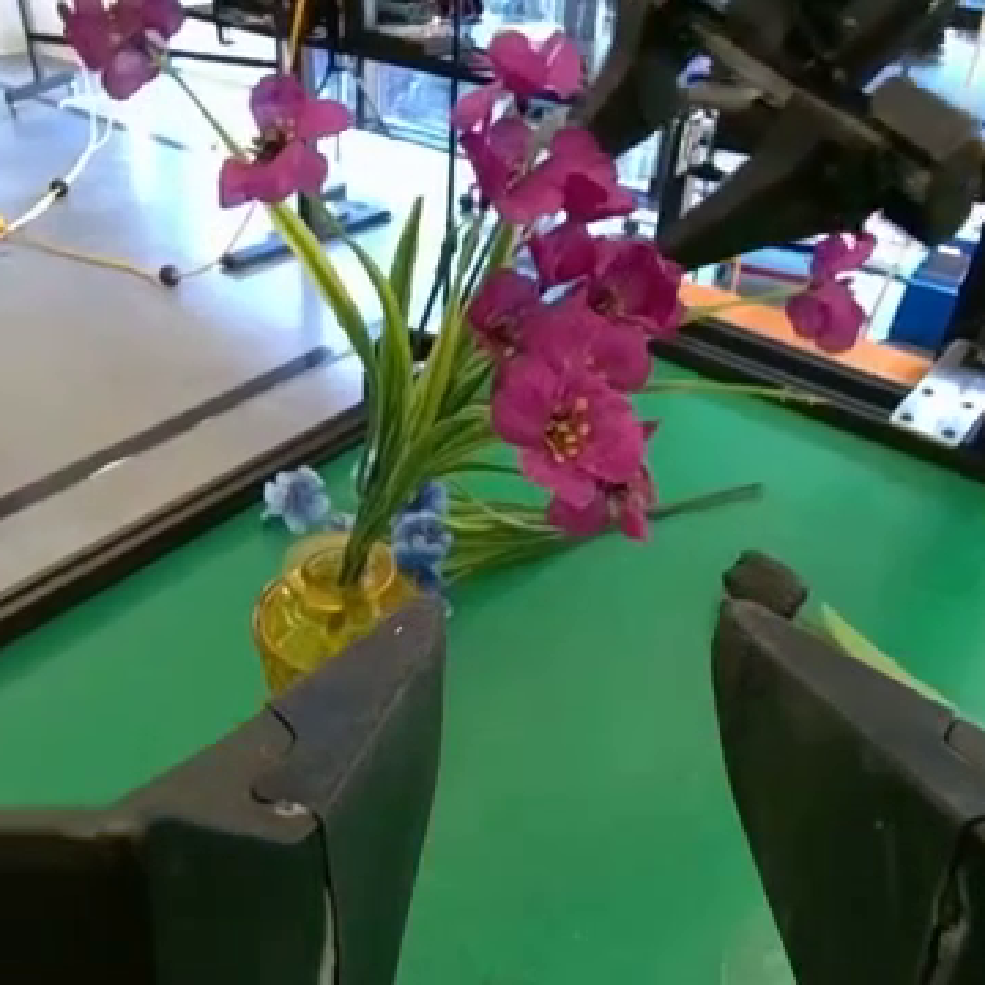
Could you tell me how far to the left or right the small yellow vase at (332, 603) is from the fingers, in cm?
7.2 cm left
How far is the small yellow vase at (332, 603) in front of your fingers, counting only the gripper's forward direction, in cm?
21.8 cm
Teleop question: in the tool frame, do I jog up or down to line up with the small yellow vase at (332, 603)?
down
